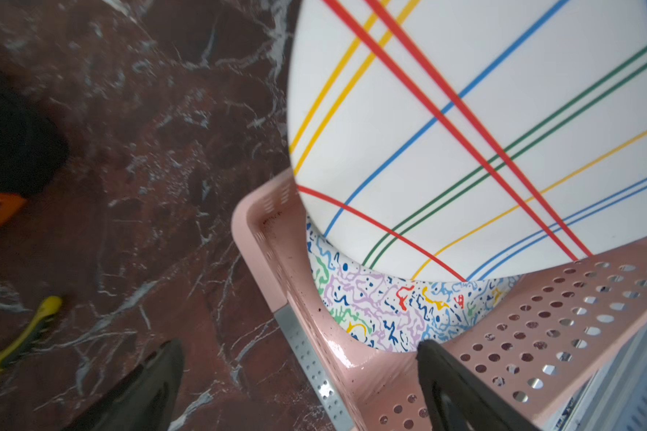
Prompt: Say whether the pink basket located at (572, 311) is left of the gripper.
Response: No.

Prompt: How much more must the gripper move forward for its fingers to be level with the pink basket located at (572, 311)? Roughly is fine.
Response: About 3 inches along the axis.

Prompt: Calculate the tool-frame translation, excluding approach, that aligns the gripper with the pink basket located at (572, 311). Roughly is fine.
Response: It's 9 inches right and 3 inches down.

